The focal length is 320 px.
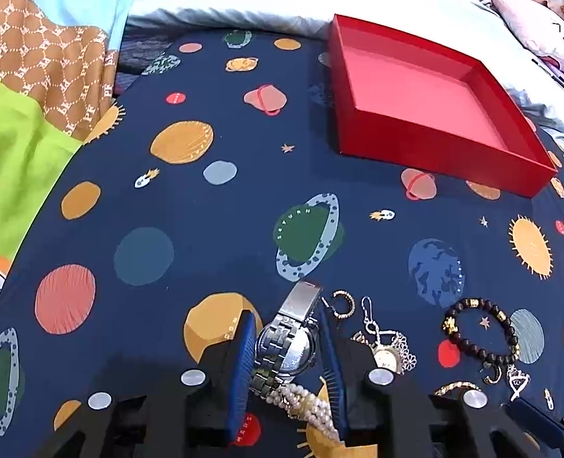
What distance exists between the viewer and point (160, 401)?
0.199 feet

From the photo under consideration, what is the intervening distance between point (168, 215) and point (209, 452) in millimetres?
151

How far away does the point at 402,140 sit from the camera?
0.771 ft

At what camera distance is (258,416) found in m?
0.15

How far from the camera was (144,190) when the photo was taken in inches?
8.39

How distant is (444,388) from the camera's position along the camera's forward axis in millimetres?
163

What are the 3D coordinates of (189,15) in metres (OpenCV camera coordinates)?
(-0.126, -0.292, 0.343)

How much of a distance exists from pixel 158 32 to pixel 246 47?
0.15 meters

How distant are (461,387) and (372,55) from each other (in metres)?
0.41

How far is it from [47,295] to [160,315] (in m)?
0.08

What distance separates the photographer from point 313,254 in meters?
0.20

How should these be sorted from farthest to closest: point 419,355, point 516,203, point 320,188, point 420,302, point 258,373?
point 516,203 > point 320,188 > point 420,302 > point 419,355 > point 258,373

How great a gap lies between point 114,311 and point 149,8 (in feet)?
1.33

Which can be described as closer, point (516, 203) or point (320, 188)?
point (320, 188)

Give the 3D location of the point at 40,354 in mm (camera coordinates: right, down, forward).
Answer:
(-149, 76, 139)

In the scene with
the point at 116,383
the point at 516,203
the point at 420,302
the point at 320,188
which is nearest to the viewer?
the point at 116,383

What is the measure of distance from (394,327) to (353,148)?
145 millimetres

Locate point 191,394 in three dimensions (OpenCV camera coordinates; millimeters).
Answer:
(-22, 39, 65)

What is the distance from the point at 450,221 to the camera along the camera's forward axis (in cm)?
23.5

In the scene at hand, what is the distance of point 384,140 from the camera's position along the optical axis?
238 mm

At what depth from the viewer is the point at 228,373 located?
75 mm

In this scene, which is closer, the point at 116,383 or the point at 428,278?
the point at 116,383
